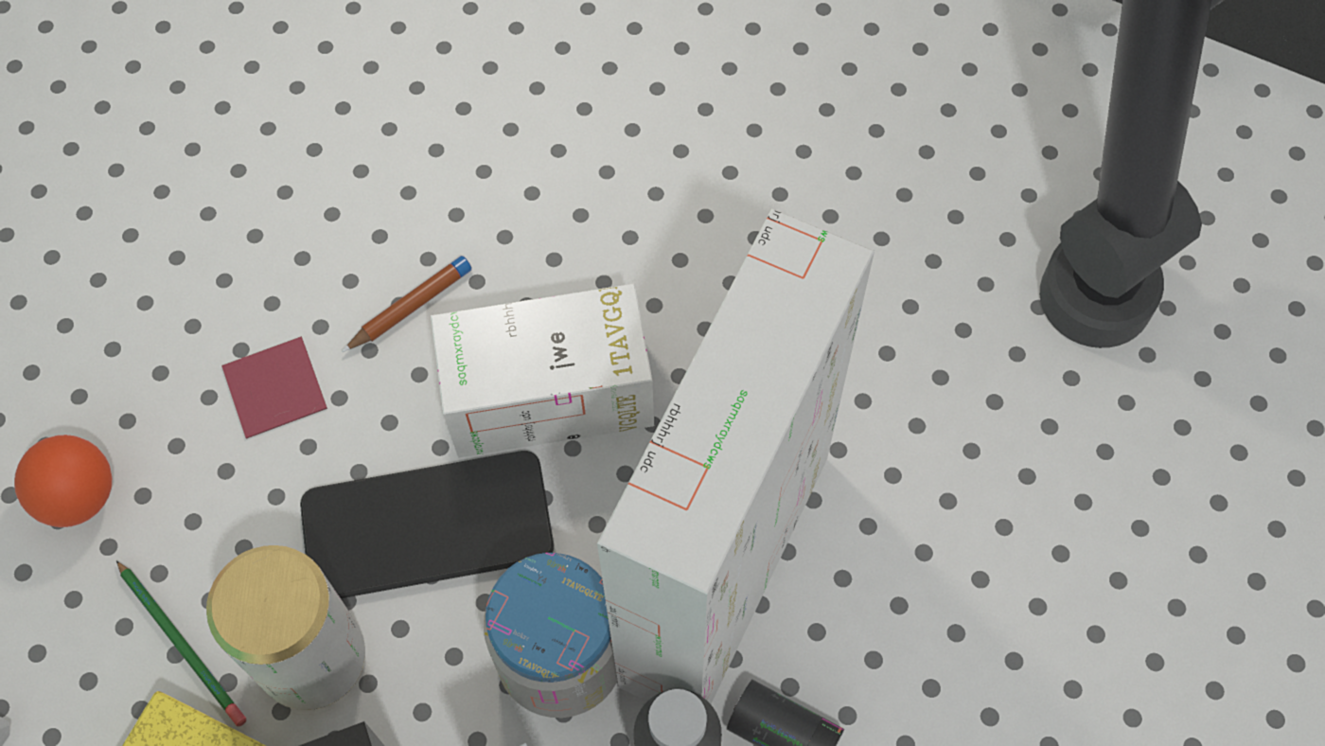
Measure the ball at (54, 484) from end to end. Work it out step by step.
Physical span ≈ 5.5 cm
Edges: (20, 502), (106, 459)
Apparent span = sqrt((106 - 20)^2 + (502 - 459)^2) = 96 px
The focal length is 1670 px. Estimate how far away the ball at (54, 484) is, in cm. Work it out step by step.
Distance = focal length * physical span / apparent span = 1670 * 5.5 / 96 = 95.7 cm
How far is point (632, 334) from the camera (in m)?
1.008
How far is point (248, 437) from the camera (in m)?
1.063
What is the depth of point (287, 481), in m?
1.052
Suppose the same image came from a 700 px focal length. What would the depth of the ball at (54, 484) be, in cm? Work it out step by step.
Distance = focal length * physical span / apparent span = 700 * 5.5 / 96 = 40.1 cm
